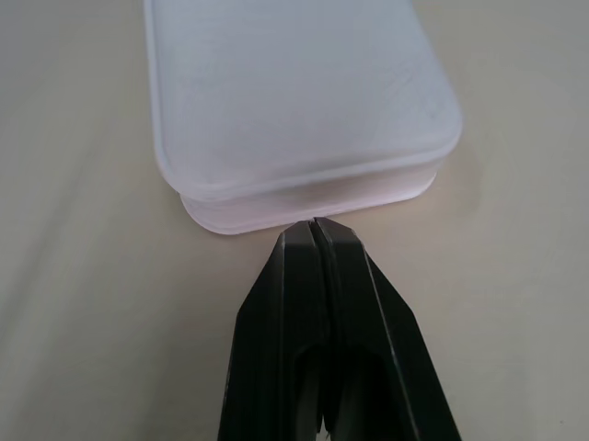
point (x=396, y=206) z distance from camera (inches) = 4.8
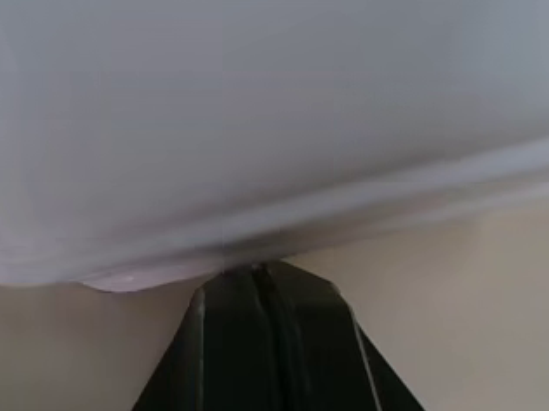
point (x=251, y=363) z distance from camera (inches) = 2.6
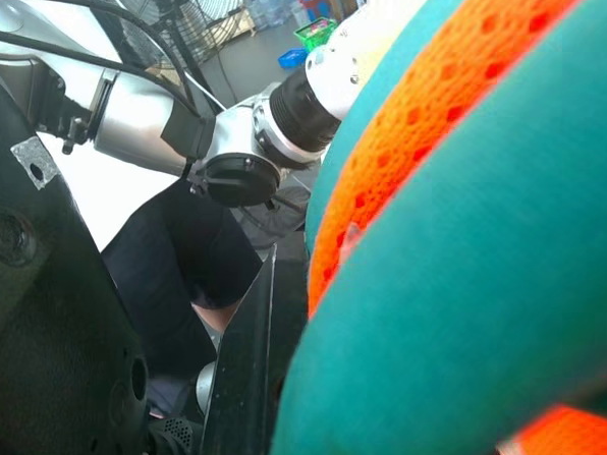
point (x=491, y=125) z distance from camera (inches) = 2.0
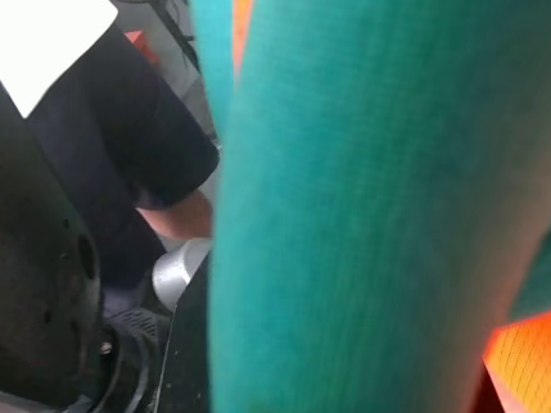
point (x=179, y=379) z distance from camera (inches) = 2.5
